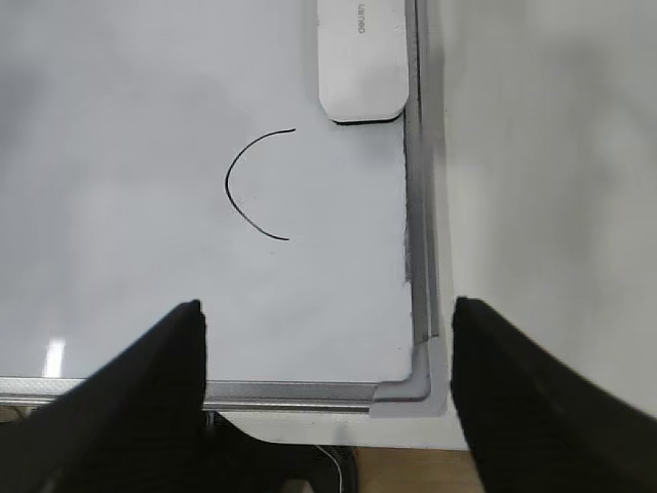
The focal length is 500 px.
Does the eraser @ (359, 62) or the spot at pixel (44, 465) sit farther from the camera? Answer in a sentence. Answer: Out of the eraser @ (359, 62) and the spot at pixel (44, 465), the one further from the camera is the eraser @ (359, 62).
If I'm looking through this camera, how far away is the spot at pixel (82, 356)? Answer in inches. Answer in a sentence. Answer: From the viewpoint of this photo, the spot at pixel (82, 356) is 13.4 inches away.
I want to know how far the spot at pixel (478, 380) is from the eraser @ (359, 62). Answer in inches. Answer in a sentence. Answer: The segment joining the spot at pixel (478, 380) and the eraser @ (359, 62) has a length of 11.5 inches.
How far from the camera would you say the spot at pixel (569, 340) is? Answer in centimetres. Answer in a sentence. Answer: The distance between the lens and the spot at pixel (569, 340) is 32.3 centimetres.
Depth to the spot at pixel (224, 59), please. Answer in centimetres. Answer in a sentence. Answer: The range from the camera to the spot at pixel (224, 59) is 38.7 centimetres.
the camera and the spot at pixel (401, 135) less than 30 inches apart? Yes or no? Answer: yes
